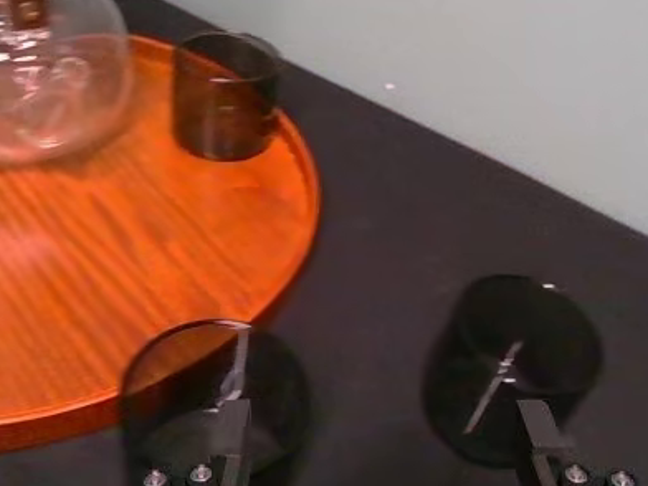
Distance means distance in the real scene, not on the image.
Operator: Distance between the point at 424,453 and the point at 343,83 please
Robot: That's roughly 0.336 m.
Operator: Which is farther from the spot the photo was taken from, the point at 343,83 or the point at 57,205?
Robot: The point at 343,83, it's more distant.
Operator: Depth to the point at 493,197, please.
Robot: It's 0.439 m away.
Operator: Are the camera and the point at 290,343 less than 0.2 m apart?
Robot: No
